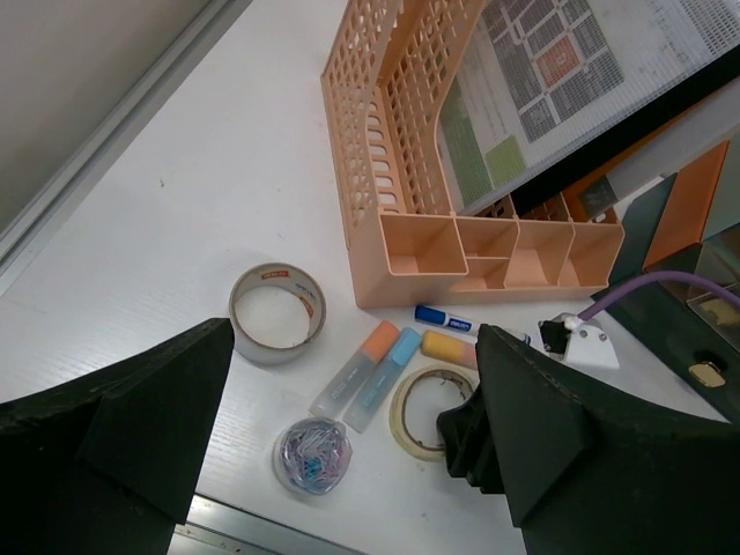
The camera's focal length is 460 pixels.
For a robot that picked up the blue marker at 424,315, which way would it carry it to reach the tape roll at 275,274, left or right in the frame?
Left.
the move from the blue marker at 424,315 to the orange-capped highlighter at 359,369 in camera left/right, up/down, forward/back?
6.9 cm left, 4.8 cm down and 5.1 cm back.
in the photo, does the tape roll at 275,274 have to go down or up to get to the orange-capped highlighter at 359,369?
Down.
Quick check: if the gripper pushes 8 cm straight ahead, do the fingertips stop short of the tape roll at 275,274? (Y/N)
Y.
